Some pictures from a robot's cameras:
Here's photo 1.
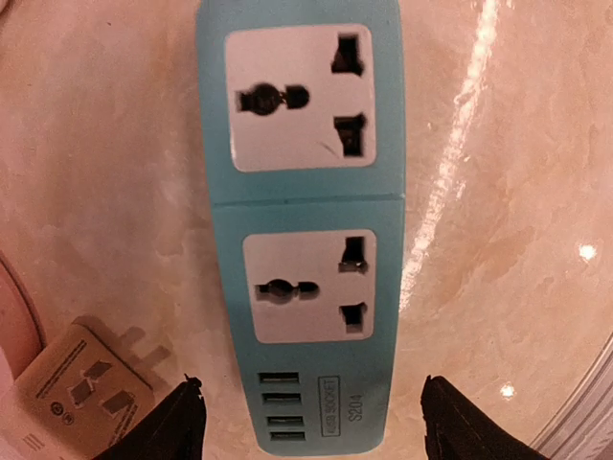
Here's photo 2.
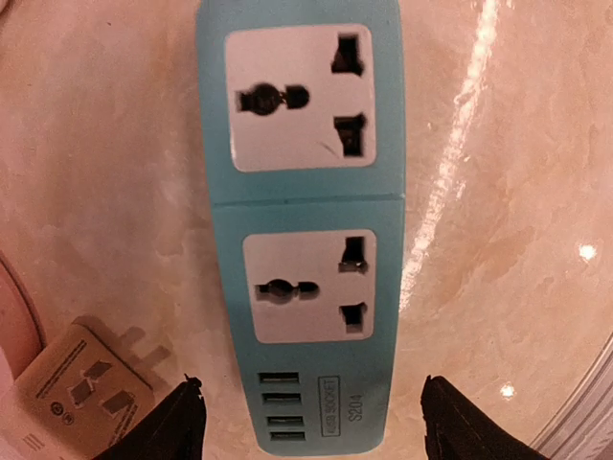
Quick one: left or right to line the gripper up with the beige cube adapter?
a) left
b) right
a
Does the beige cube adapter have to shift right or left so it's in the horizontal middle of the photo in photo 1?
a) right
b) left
a
